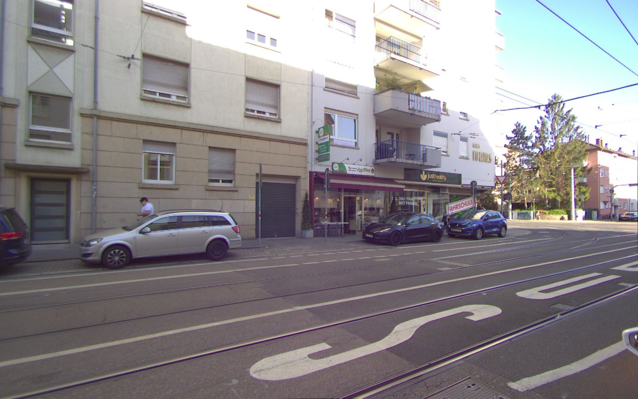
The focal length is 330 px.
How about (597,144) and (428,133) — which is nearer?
(428,133)

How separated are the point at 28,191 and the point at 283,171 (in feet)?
31.1

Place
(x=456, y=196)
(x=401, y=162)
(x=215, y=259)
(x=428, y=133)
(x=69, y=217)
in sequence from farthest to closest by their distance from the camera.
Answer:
(x=456, y=196) → (x=428, y=133) → (x=401, y=162) → (x=69, y=217) → (x=215, y=259)

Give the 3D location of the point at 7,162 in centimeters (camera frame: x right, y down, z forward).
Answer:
(-979, -119, 1020)

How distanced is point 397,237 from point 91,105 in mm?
12976

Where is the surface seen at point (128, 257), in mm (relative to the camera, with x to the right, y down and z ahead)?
(-5843, 1612, 9888)

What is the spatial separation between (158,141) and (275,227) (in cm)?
631

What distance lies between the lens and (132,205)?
1237 cm

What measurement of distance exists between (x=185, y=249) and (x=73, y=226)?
488 cm

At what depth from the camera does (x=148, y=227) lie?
930 cm

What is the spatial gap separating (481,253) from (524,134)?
193 ft

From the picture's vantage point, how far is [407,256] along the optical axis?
32.5 feet

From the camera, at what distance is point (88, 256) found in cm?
854

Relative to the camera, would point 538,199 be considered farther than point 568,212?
Yes

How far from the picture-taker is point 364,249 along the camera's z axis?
12.2 metres

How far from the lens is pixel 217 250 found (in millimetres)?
10361

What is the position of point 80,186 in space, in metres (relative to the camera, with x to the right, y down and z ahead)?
(-8.50, -0.53, 11.52)

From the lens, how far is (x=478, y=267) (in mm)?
8141

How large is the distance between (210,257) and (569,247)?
12.9 meters

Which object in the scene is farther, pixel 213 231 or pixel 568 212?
pixel 568 212

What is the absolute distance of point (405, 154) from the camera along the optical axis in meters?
22.3

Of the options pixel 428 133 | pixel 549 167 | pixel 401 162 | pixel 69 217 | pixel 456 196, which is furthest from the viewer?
pixel 549 167

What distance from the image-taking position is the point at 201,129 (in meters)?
13.8
